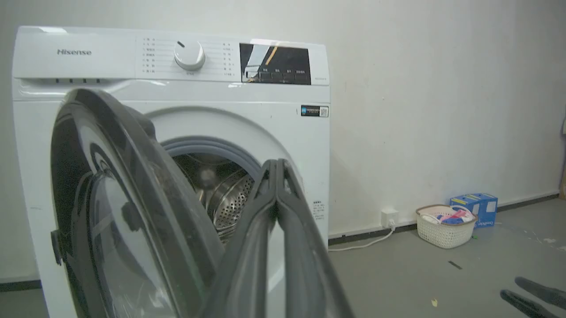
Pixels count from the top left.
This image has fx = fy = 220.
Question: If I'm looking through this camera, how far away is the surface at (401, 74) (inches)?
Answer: 45.4

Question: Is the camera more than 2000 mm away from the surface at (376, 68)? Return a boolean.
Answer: False

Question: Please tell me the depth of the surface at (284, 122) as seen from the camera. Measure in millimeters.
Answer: 468

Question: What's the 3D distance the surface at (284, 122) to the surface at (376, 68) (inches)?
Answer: 35.1

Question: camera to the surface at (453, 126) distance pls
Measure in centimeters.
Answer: 129.9

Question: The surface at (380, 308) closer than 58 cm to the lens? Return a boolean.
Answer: False

